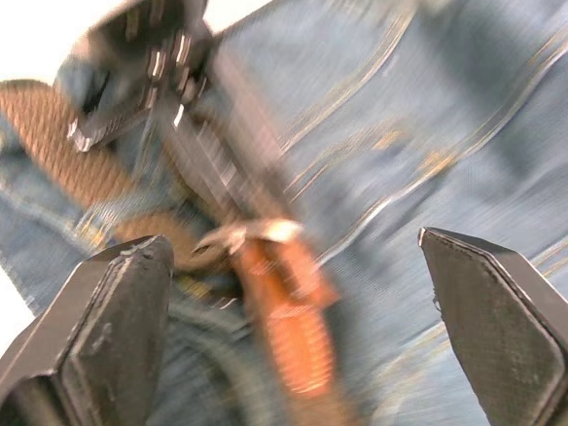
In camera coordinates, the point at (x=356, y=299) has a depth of 0.185 m.
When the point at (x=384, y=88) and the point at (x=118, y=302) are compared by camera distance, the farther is the point at (x=384, y=88).
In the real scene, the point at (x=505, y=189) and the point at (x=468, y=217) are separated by 0.030 m, point to point.
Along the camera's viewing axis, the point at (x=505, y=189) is 0.216 m out.
